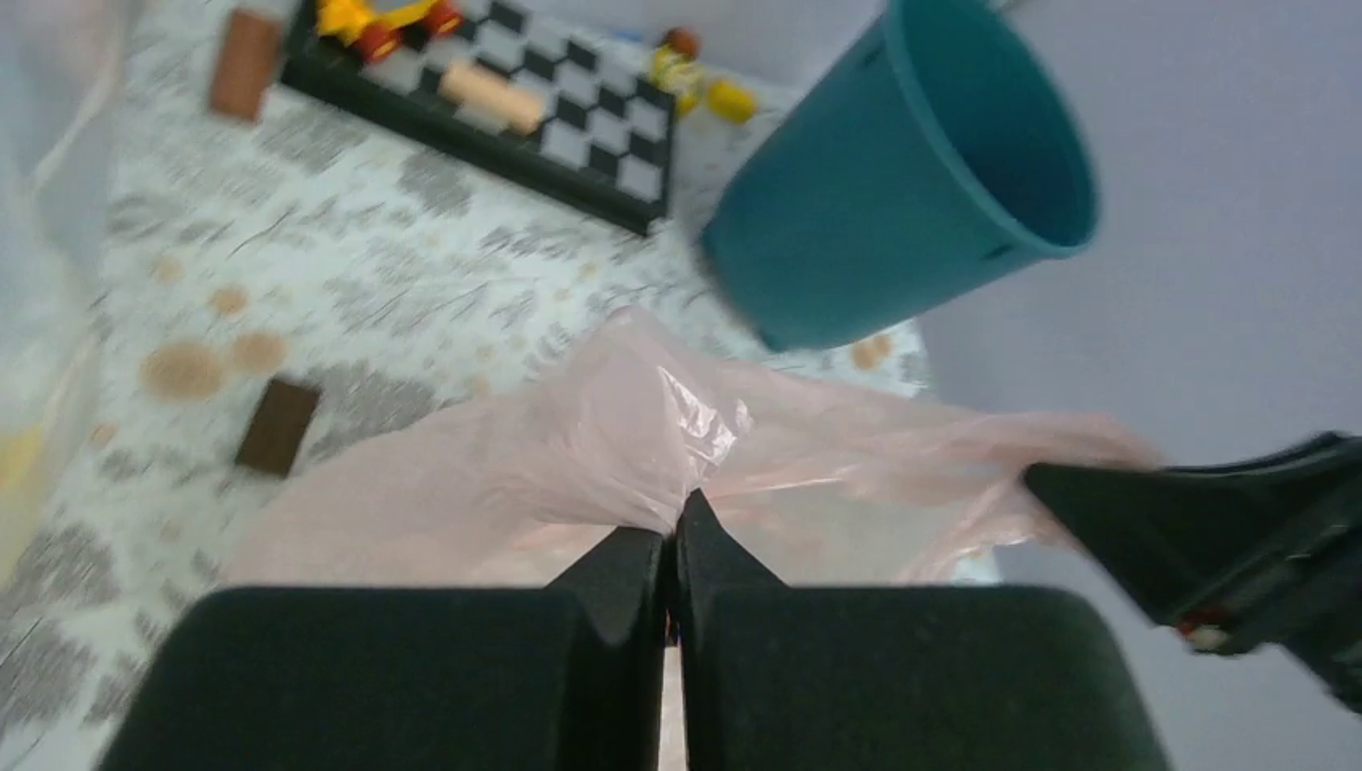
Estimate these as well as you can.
how long is the thing, the wooden block @ x=272, y=442
Use centimetres. Round it.

6 centimeters

Which is farther away in this picture, the wooden block @ x=272, y=442 or the checkered board @ x=593, y=159?

The checkered board

